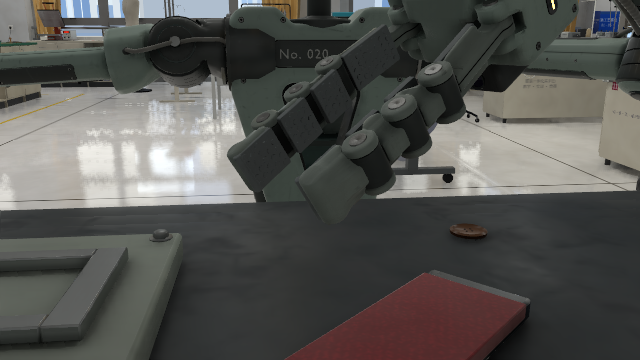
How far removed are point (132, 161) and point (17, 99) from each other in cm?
470.4

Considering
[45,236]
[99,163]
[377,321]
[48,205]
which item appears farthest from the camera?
[99,163]

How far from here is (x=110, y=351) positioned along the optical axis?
0.759ft

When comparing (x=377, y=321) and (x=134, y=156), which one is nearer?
(x=377, y=321)

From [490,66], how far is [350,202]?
128 millimetres

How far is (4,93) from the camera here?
759.0 cm

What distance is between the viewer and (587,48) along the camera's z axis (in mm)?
657

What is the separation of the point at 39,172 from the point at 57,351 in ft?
14.301

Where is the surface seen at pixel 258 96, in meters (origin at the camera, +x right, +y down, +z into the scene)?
(-0.093, -0.127, 0.836)

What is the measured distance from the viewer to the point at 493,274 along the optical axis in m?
0.352

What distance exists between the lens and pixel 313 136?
0.918 ft

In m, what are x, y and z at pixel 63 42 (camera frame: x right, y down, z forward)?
(-4.743, -2.543, 10.192)

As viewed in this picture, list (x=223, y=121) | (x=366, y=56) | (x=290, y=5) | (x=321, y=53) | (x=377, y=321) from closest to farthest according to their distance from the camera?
(x=377, y=321)
(x=366, y=56)
(x=321, y=53)
(x=223, y=121)
(x=290, y=5)

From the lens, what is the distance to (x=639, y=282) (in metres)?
0.341

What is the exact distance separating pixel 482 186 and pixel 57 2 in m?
10.011

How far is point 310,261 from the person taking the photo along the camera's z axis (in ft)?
1.221

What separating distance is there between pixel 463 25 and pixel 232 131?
5643mm

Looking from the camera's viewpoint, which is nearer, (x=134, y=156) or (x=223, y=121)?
(x=134, y=156)

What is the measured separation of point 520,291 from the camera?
0.329 metres

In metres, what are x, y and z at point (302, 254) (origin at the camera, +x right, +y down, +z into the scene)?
(-0.012, 0.052, 0.384)

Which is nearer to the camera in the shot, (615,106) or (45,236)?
(45,236)

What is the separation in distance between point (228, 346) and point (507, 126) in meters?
6.260

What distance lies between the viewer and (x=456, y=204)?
1.625ft
